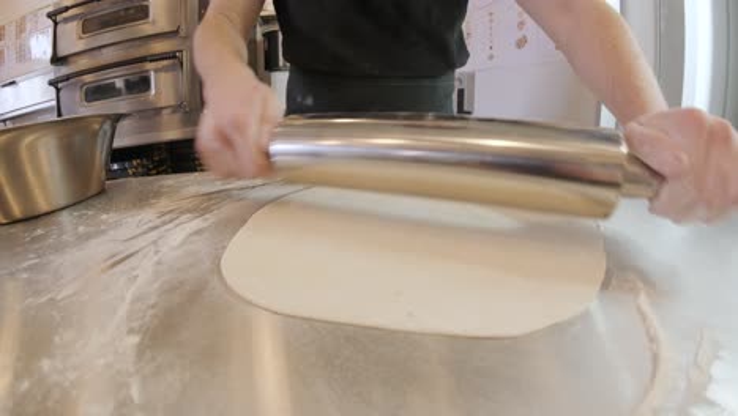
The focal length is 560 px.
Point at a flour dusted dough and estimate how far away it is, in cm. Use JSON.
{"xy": [413, 263], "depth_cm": 51.7}
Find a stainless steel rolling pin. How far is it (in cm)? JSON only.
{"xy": [465, 161], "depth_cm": 51.0}
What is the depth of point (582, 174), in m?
0.489
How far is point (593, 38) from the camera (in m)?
0.686
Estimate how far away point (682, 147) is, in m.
0.490
